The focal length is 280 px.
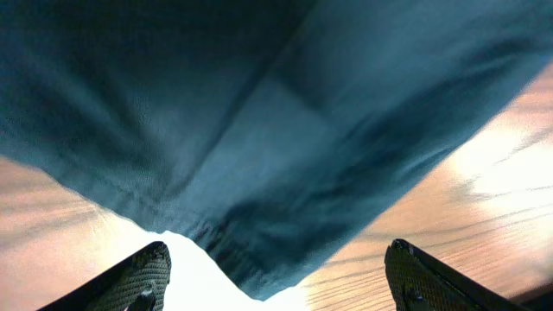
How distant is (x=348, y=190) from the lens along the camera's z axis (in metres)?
0.157

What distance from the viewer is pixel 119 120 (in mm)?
111

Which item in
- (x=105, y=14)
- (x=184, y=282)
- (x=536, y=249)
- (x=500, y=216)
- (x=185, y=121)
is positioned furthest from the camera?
(x=536, y=249)

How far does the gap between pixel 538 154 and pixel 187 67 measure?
243mm

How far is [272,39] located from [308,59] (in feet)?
0.059

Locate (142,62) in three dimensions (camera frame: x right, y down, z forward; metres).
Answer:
(-0.052, -0.035, 0.106)

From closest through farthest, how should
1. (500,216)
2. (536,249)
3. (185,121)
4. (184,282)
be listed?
1. (185,121)
2. (184,282)
3. (500,216)
4. (536,249)

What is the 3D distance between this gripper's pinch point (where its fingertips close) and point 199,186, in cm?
5.5

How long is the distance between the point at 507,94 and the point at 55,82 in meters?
0.228

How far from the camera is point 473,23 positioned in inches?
5.49

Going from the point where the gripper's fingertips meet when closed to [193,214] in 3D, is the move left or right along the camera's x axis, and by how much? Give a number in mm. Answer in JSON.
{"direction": "left", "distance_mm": 41}

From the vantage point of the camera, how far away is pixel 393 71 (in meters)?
0.138

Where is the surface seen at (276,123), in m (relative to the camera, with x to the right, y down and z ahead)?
(-0.001, -0.015, 0.131)

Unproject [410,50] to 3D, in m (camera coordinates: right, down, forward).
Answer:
(0.064, -0.051, 0.136)

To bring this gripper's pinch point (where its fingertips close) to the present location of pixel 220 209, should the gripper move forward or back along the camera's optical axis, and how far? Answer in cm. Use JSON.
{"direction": "forward", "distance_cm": 4.4}

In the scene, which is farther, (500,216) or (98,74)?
(500,216)

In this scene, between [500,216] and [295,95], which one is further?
[500,216]

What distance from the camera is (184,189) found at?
13.0 cm

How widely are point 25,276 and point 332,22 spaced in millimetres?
176

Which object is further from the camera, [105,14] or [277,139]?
[277,139]

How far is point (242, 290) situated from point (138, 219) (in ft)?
0.233

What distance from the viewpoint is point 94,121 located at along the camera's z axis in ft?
0.358

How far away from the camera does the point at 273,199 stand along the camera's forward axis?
0.147 meters

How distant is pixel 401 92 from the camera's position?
5.71 inches

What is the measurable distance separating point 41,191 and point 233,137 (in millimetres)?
80

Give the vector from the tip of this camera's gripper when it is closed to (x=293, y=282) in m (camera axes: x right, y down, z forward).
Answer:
(0.010, 0.045, 0.079)

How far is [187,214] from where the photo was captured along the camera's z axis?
0.135 m
